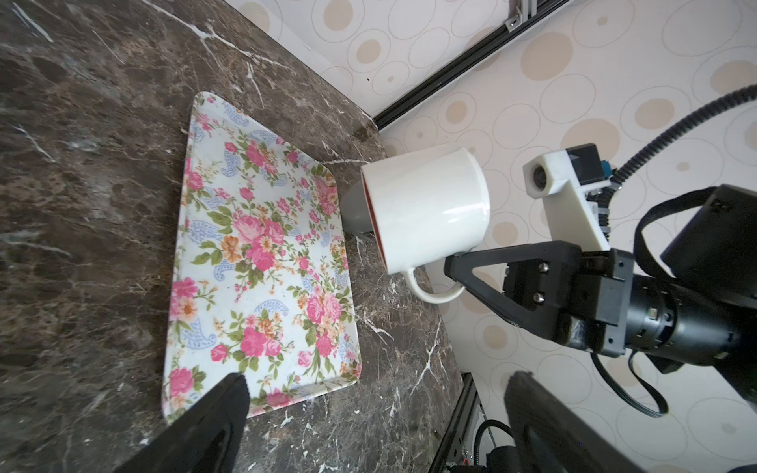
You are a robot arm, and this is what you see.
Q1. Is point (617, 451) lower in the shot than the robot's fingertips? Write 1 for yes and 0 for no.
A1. 1

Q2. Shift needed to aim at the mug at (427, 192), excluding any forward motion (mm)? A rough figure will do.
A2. right by 37 and up by 32

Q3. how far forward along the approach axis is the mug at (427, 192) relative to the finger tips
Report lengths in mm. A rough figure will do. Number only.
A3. 112

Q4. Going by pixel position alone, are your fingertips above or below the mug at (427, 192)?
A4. below

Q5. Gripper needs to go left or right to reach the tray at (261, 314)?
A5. left

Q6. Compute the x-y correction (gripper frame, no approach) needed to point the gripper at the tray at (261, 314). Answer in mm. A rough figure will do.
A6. left by 109 and down by 92

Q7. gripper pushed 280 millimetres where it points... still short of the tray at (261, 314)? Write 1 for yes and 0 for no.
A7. 0

